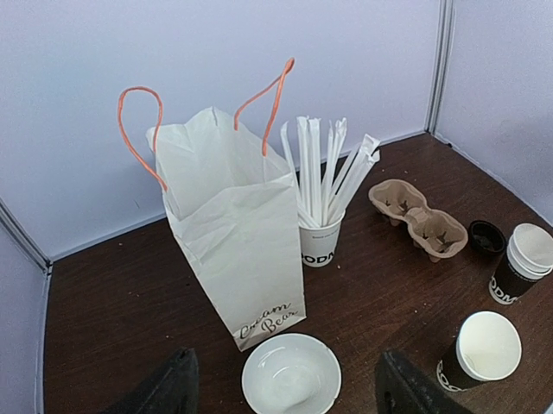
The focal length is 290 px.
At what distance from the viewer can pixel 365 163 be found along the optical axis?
0.336 m

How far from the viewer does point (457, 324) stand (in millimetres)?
380

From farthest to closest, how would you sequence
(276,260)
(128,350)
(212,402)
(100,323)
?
(100,323) → (128,350) → (212,402) → (276,260)

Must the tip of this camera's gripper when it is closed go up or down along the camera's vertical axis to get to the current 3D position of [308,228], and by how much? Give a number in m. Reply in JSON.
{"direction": "up", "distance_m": 0.035}

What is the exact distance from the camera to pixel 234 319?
33.1cm

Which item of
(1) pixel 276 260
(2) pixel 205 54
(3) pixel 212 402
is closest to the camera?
(1) pixel 276 260

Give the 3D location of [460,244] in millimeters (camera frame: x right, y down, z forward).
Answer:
(305, 50, 438)

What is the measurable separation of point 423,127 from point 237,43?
2.125ft

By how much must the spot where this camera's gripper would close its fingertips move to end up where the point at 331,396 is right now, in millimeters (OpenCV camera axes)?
(52, 153, 192)

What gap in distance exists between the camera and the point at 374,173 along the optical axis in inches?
26.45

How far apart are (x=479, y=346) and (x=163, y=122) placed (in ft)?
2.145

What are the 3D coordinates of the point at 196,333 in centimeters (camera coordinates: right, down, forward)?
(-13.8, 18.5, 41.6)

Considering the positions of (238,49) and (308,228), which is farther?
(238,49)

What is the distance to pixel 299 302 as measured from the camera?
0.384m

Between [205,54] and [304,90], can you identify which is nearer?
[205,54]

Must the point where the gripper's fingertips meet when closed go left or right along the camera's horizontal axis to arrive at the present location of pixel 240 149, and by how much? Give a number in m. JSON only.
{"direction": "left", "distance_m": 0.054}

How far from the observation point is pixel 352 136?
74.6 centimetres

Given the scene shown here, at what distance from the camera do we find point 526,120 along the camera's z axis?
52.2cm

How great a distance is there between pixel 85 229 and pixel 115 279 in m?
0.174

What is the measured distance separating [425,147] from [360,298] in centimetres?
53.0

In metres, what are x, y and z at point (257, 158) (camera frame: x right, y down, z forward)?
(-0.028, -0.060, 0.302)

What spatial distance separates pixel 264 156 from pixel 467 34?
0.731 meters

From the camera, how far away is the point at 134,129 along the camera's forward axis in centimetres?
50.2

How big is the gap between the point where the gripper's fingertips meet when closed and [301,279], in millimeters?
255

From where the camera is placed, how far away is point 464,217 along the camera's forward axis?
1.770 feet

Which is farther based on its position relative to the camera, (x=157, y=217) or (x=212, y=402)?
(x=157, y=217)

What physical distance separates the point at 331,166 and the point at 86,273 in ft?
1.764
